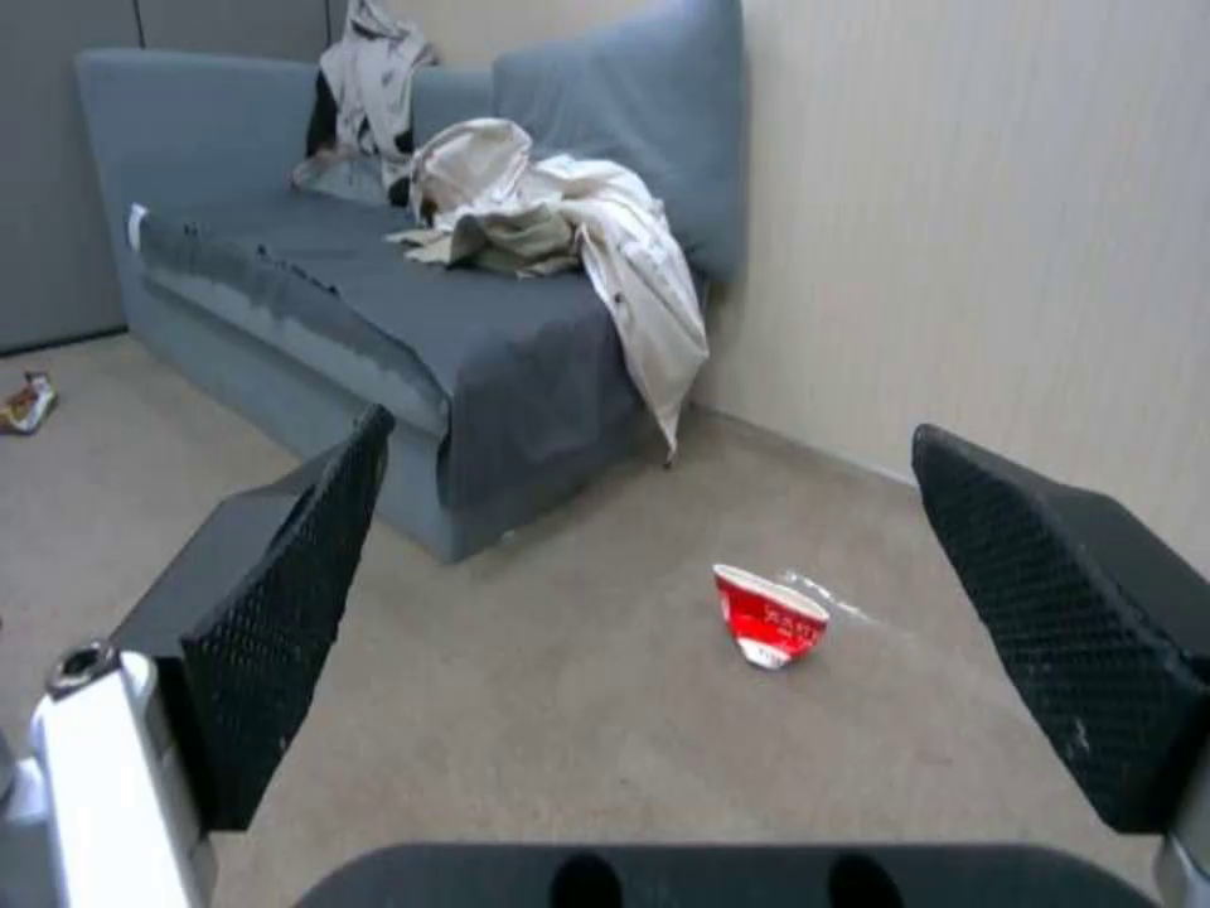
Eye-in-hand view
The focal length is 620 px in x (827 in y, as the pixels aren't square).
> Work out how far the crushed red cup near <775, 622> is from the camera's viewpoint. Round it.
~32 in
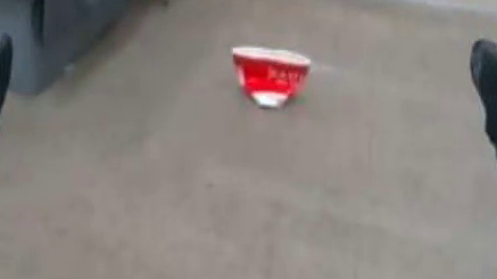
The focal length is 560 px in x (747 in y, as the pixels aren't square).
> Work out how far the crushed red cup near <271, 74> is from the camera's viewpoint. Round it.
~44 in
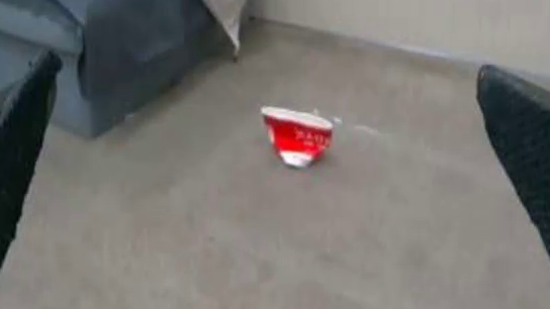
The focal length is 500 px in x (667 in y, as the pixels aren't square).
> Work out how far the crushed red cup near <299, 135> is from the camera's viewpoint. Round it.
~41 in
